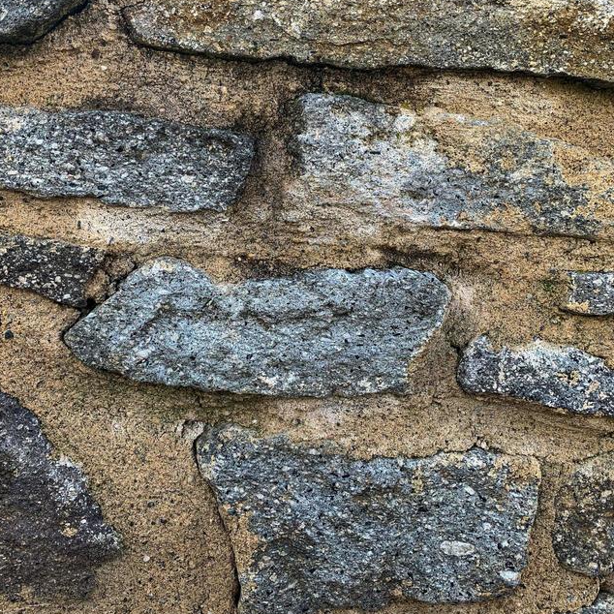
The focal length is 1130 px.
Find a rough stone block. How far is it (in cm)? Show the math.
Pixel: (265, 330)
Endpoints: (65, 336), (440, 324)
Span in the image = √((440 - 65)² + (336 - 324)²) = 375 px
Actual span ≈ 31.0 cm
Depth = focal length × actual span / span in the image = 1130 × 31.0 / 375 = 93.4 cm
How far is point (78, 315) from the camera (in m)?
0.933
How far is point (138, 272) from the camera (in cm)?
92.8
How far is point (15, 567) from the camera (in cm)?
94.4
